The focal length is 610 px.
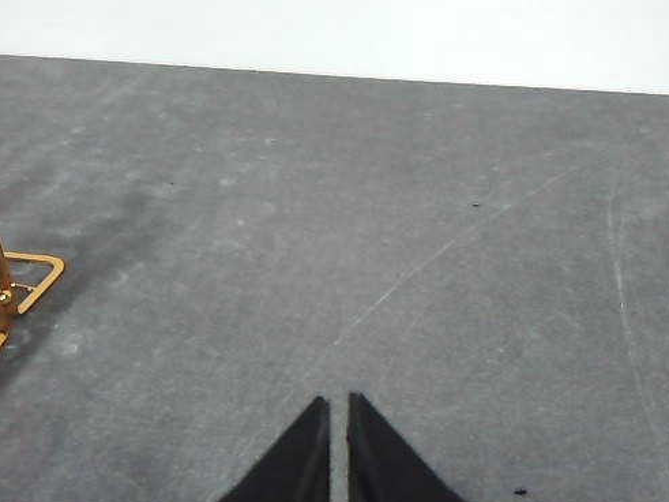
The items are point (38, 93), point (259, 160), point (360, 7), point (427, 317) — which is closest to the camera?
point (427, 317)

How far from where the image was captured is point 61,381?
11.31 inches

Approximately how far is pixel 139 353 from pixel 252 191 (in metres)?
0.183

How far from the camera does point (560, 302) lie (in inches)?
13.91

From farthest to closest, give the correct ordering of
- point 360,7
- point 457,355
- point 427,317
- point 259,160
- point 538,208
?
point 360,7, point 259,160, point 538,208, point 427,317, point 457,355

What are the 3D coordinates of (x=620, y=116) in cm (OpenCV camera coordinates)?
(28.6, -13.4, 62.1)

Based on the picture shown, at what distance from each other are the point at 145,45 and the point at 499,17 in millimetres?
392

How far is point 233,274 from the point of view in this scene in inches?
14.35

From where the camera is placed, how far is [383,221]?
0.426 meters

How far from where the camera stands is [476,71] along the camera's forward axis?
684 millimetres

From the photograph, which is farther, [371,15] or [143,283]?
[371,15]

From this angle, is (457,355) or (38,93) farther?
(38,93)

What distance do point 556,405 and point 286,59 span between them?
527 millimetres

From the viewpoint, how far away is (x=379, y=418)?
0.109 meters

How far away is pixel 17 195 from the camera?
17.21 inches

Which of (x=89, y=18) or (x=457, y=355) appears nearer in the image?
(x=457, y=355)

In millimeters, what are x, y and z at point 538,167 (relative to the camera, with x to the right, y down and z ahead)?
(169, -69, 511)

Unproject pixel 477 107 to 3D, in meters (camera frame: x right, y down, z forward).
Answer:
(0.146, -0.147, 0.633)

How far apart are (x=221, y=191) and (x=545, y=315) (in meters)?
0.244

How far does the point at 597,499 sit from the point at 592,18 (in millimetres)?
552

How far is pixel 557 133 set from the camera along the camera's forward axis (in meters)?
0.577

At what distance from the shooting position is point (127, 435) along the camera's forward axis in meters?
0.261

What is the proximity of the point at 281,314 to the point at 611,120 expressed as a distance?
1.447ft
